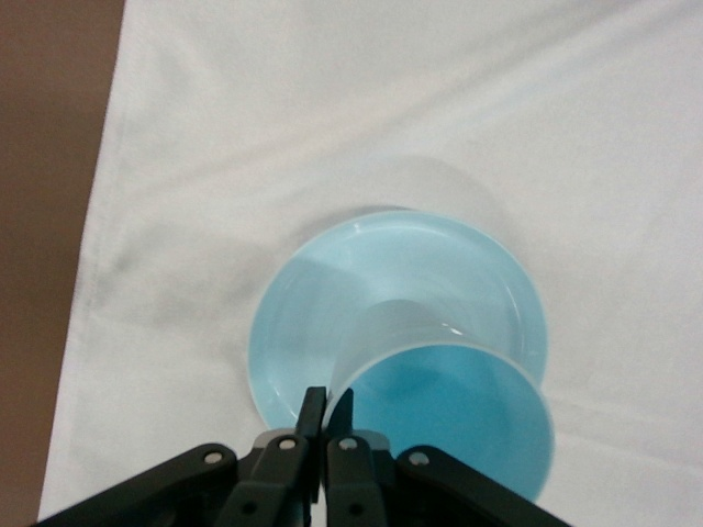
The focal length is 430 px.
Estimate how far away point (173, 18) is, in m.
0.226
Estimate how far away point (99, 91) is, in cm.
23.3
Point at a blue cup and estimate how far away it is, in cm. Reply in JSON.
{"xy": [403, 307], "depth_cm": 25.8}
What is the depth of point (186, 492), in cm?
10.0
